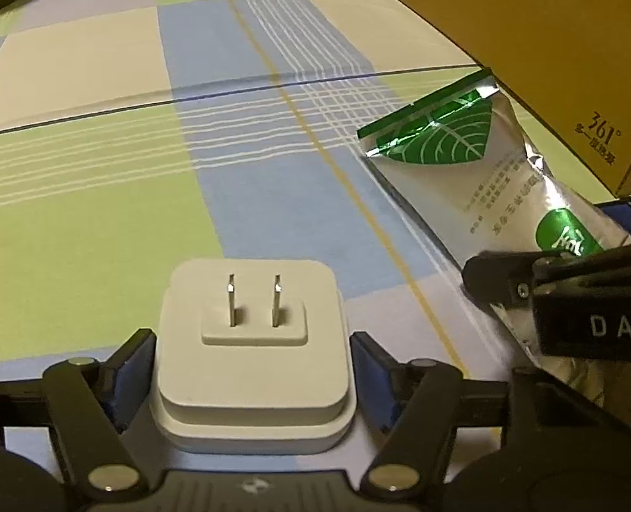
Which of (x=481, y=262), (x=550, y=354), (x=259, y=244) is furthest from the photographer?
(x=259, y=244)

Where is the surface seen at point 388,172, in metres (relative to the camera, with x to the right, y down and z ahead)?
(0.035, -0.040, 0.226)

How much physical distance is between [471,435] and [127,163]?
206mm

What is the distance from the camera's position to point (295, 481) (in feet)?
0.205

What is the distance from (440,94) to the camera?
0.217 metres

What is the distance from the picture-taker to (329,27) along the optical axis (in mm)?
371

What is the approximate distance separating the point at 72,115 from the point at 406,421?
0.884ft

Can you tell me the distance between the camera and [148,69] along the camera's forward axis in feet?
0.990

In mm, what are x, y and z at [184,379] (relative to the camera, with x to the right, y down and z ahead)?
(-35, 34, 125)

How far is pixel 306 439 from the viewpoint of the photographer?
0.130m

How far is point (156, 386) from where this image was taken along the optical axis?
0.422ft

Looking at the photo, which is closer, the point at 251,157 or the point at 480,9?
the point at 251,157

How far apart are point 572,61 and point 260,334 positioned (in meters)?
0.266

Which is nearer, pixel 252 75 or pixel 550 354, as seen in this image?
pixel 550 354

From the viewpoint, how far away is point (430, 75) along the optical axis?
33.2 cm

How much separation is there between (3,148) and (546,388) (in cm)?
28.7

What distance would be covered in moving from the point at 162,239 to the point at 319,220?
0.071 m

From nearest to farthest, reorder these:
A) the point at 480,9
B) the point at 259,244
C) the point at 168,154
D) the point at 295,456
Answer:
the point at 295,456 → the point at 259,244 → the point at 168,154 → the point at 480,9

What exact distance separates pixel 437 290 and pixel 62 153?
20.7 cm

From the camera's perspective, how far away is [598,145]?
260 mm

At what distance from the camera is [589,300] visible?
0.342ft

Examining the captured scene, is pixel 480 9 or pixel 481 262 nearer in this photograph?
pixel 481 262

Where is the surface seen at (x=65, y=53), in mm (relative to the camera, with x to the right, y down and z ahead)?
(-193, -159, 314)
